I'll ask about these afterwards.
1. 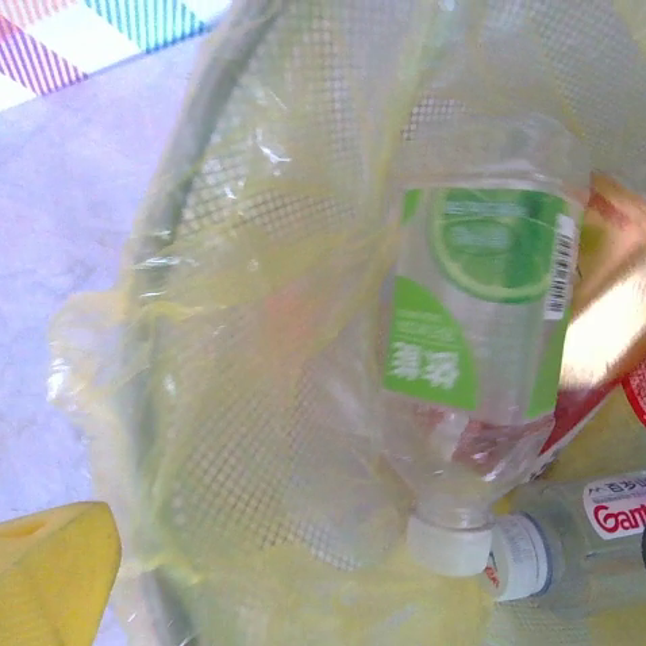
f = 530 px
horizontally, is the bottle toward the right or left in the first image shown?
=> right
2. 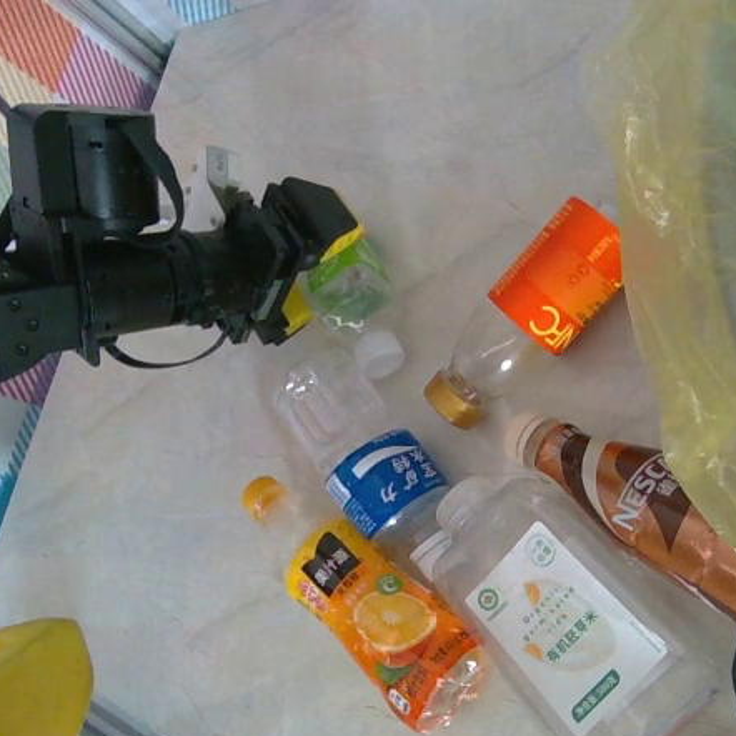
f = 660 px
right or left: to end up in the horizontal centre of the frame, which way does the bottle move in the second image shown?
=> left
